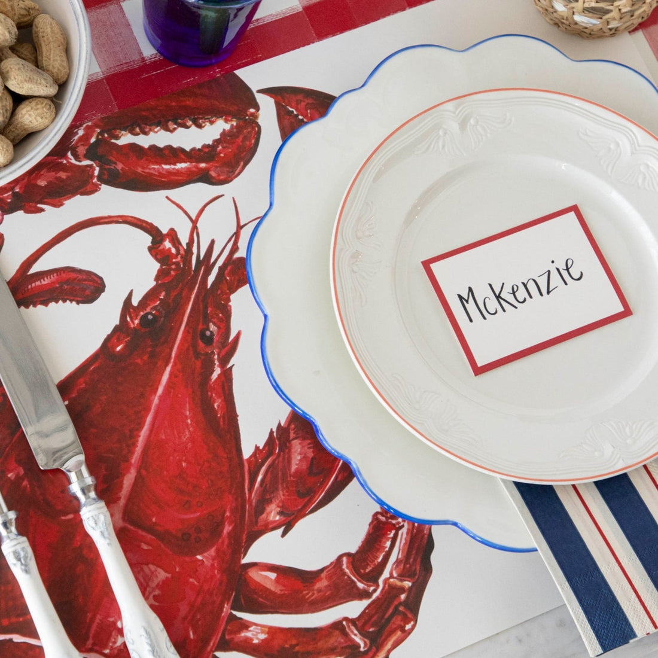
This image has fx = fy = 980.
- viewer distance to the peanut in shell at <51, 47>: 50cm
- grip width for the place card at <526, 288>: 9cm
